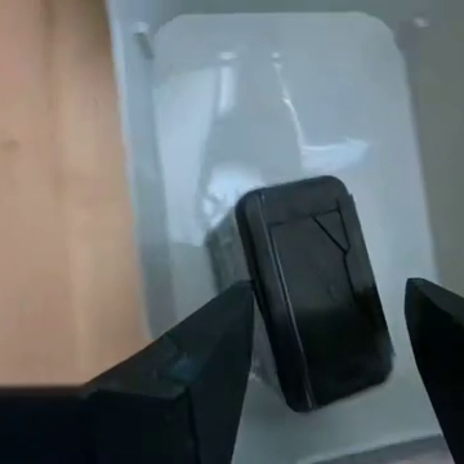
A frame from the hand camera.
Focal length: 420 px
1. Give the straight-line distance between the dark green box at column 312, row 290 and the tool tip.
0.005 m
